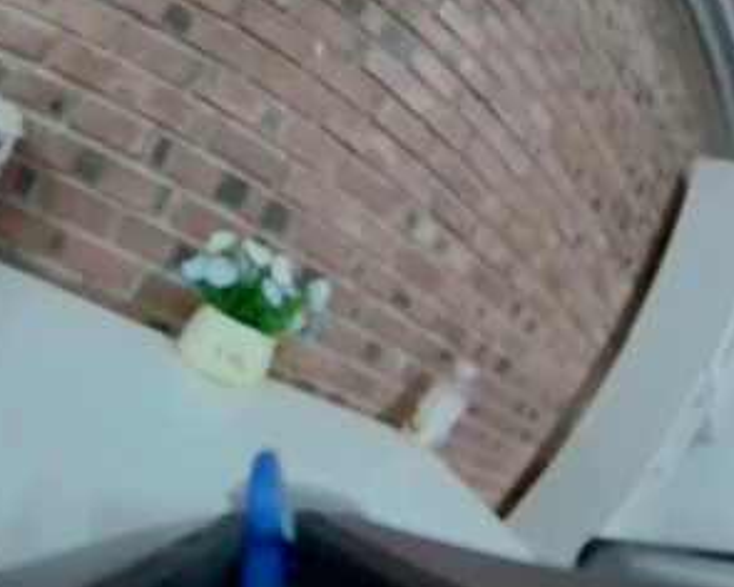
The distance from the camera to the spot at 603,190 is 0.904 metres.
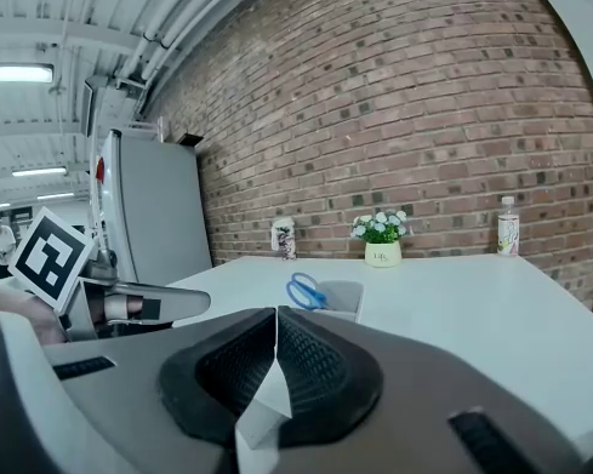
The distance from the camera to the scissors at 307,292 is 0.313 metres.
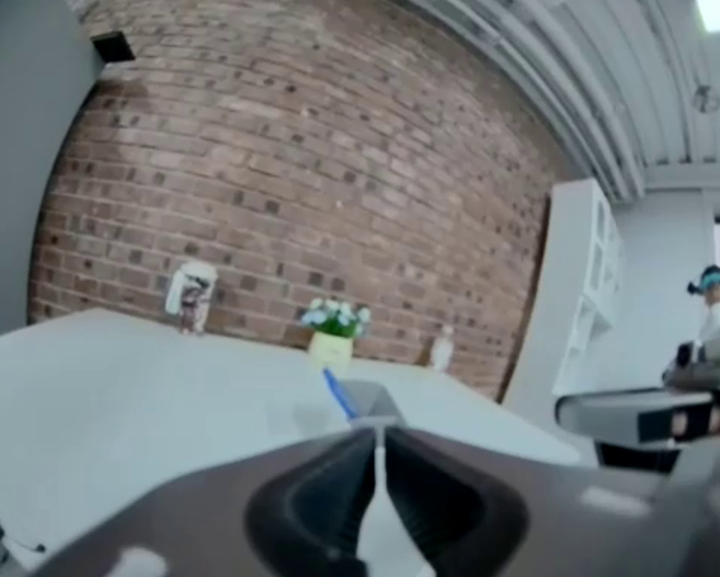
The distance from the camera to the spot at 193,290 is 0.493 metres.
